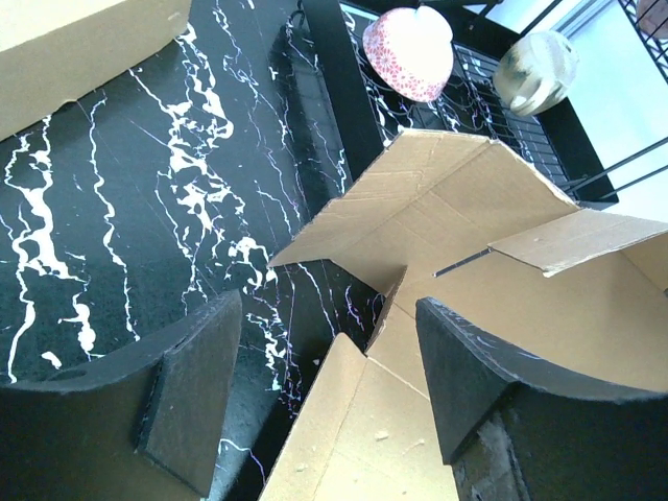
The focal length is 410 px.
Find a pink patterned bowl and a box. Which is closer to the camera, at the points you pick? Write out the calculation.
Pink patterned bowl: pixel (407, 46), depth ≈ 43.2 cm
Box: pixel (451, 219), depth ≈ 25.9 cm
Comparison: 25.9 < 43.2
Closer to the camera: box
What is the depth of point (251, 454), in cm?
25.6
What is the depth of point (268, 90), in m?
0.390
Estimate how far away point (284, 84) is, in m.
0.405
